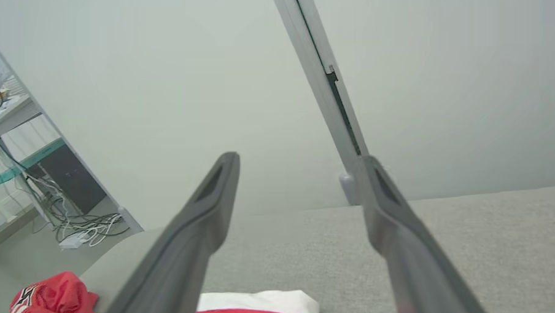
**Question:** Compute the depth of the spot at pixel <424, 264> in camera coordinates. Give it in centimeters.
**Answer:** 6.6

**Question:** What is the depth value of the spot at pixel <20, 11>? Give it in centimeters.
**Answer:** 85.6

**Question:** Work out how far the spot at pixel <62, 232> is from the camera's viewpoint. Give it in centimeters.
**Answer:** 204.4

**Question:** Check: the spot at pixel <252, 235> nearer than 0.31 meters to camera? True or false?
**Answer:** False.

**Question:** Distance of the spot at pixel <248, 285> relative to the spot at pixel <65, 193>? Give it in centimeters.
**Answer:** 222.6

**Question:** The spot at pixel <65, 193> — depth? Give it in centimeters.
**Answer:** 211.6

